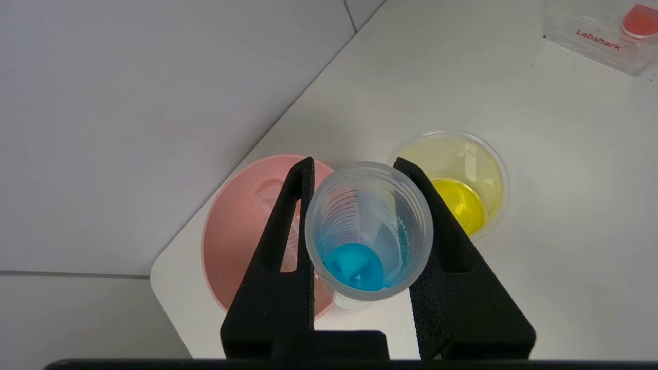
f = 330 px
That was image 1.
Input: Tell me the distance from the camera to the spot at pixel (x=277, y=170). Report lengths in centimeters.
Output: roughly 32.0 cm
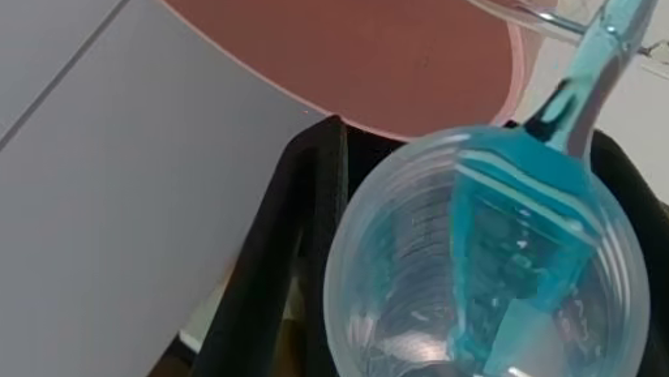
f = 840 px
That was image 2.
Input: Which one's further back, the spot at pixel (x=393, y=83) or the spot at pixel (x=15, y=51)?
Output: the spot at pixel (x=15, y=51)
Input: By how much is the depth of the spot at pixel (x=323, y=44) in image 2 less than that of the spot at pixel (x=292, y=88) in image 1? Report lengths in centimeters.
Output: 12.7 cm
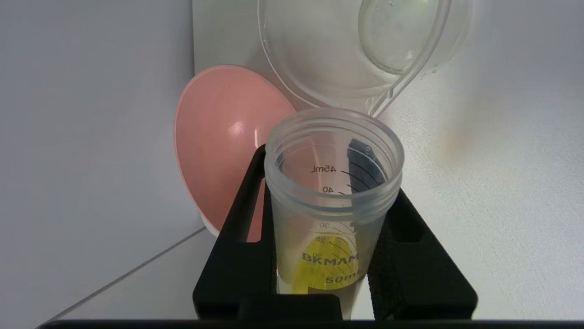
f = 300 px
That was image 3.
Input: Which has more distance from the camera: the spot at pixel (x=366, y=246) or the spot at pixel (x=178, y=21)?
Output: the spot at pixel (x=178, y=21)
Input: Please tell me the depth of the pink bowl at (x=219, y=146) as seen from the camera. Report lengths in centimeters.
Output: roughly 28.3 cm
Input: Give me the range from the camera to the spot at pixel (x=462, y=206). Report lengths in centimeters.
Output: roughly 21.5 cm
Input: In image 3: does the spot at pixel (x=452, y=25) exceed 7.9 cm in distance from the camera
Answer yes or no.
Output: yes
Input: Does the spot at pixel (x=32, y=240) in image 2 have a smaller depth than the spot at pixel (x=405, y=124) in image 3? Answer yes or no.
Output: no
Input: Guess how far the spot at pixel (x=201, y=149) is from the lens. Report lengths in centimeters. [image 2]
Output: roughly 55.3 cm
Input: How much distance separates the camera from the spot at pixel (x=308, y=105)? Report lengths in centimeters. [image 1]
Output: roughly 40.0 cm
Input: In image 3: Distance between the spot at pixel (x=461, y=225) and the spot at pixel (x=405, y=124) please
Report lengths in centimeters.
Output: roughly 8.6 cm
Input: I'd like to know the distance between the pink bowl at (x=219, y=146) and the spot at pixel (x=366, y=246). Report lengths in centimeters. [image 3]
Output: roughly 22.3 cm
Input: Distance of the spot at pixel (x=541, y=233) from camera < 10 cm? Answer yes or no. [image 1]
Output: no
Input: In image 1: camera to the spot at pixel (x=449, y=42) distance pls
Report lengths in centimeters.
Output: roughly 36.4 cm
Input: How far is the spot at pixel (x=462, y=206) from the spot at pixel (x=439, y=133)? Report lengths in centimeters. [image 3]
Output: roughly 5.7 cm
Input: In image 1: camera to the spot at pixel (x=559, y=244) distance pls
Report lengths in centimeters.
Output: roughly 28.2 cm
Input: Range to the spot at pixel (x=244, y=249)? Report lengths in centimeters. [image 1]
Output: roughly 33.6 cm
